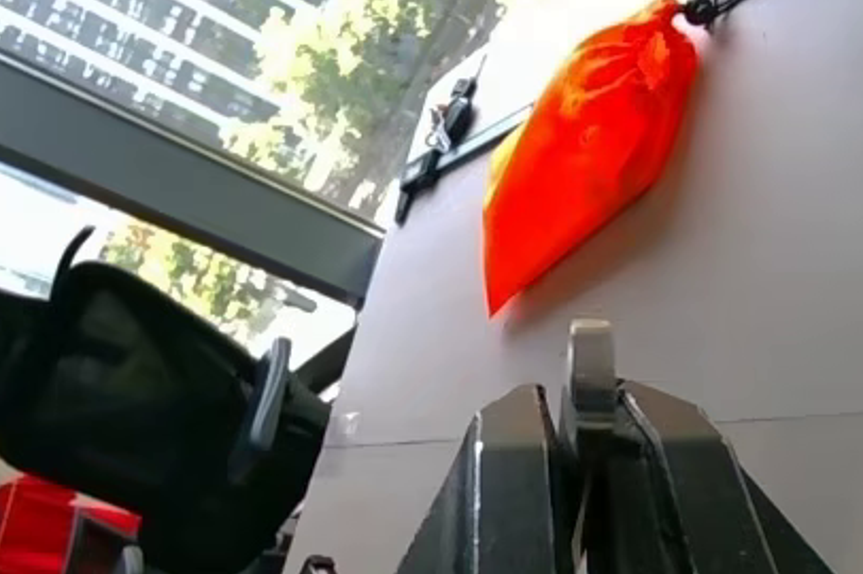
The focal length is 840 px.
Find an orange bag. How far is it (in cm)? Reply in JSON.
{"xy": [591, 147], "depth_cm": 46.2}
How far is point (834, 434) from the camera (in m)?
0.313
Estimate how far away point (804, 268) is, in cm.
35.8
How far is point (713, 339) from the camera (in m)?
0.389
